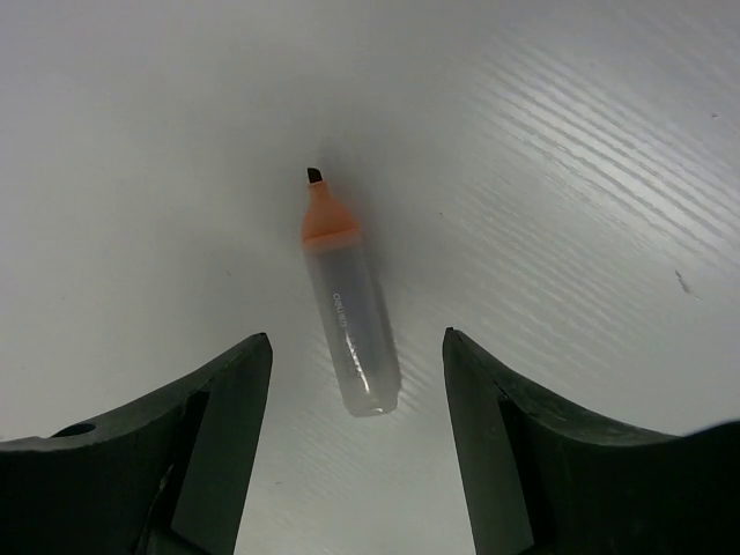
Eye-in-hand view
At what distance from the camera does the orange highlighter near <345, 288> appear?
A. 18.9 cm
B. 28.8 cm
A. 18.9 cm
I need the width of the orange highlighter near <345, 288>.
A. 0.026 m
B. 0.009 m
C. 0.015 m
A. 0.026 m
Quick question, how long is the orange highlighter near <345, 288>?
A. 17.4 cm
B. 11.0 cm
B. 11.0 cm
